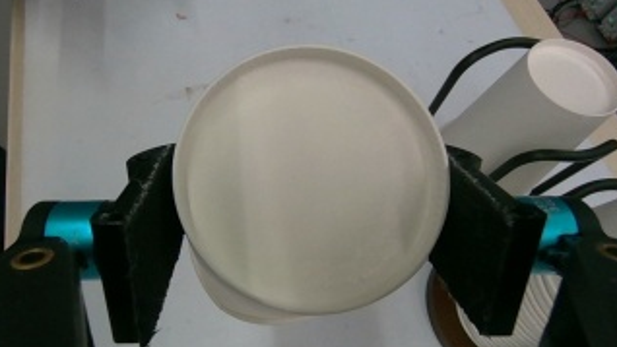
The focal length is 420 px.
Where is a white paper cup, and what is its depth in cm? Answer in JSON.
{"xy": [555, 95], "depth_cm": 21.7}
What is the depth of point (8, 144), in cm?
34.0
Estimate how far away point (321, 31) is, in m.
0.43
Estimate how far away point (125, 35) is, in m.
0.40
